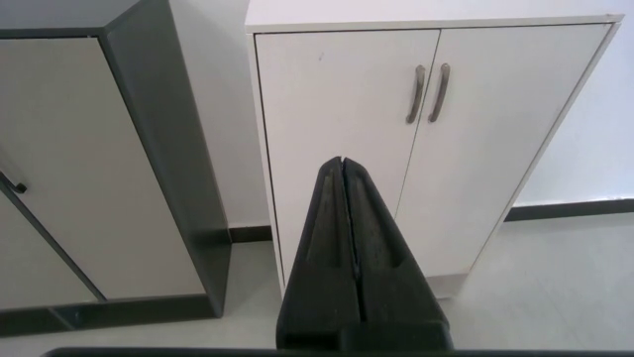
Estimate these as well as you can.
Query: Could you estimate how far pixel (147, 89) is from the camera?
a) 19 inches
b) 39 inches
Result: a) 19 inches
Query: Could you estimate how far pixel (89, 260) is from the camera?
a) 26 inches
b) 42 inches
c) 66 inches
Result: a) 26 inches
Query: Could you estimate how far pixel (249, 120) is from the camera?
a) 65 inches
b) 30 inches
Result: b) 30 inches
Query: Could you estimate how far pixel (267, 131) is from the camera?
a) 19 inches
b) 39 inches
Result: a) 19 inches
